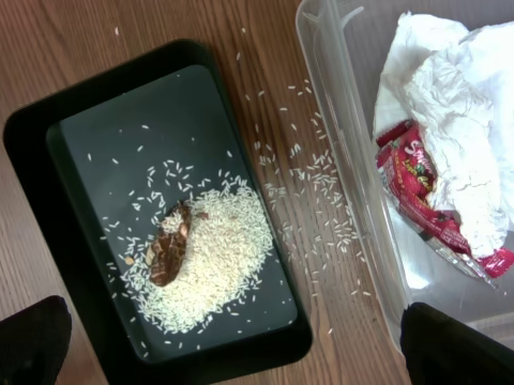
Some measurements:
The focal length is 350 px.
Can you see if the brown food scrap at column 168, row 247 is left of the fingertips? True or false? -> True
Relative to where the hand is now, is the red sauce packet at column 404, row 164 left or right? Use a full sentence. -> With respect to the fingers, the red sauce packet at column 404, row 164 is located on the right.
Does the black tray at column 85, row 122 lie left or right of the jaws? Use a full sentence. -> Compared with the jaws, the black tray at column 85, row 122 is off to the left.
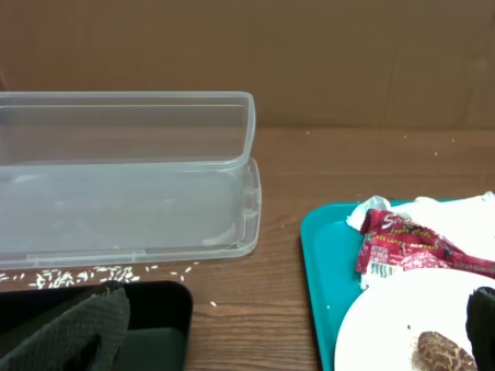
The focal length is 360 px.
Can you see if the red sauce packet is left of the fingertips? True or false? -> False
